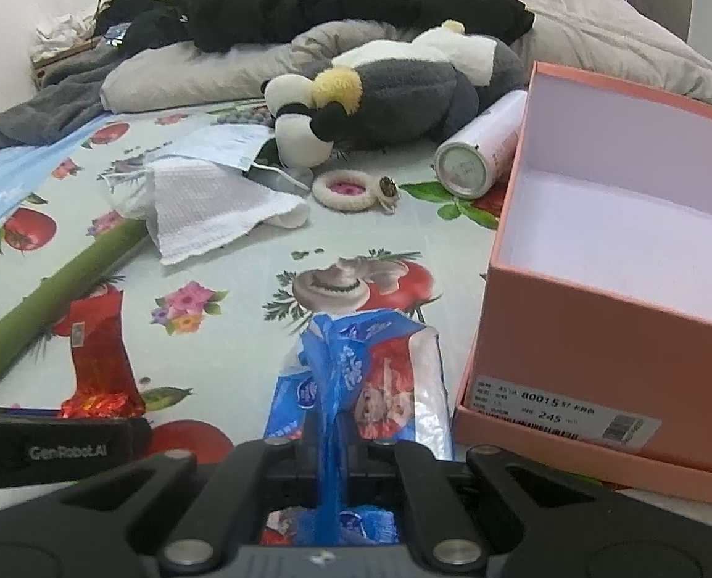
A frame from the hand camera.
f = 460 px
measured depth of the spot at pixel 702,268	32.1 centimetres
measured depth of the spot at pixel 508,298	16.1 centimetres
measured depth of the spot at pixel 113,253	35.9 centimetres
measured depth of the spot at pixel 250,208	39.7 centimetres
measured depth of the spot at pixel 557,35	61.5 centimetres
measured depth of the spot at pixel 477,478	8.8 centimetres
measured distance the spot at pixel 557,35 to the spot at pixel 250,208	59.1 centimetres
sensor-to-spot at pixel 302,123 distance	40.5 centimetres
